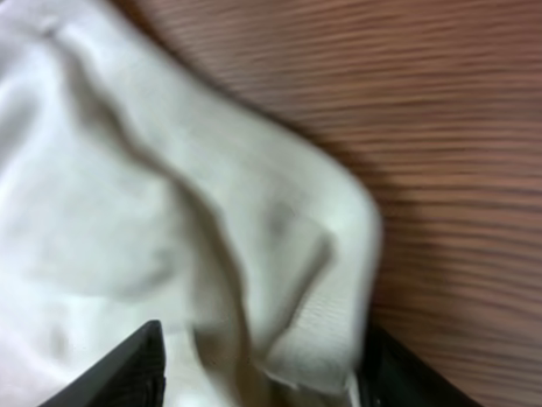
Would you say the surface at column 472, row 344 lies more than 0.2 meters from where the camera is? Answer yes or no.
no
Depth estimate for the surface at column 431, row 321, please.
0.092 meters
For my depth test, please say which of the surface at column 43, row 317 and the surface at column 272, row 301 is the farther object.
the surface at column 43, row 317
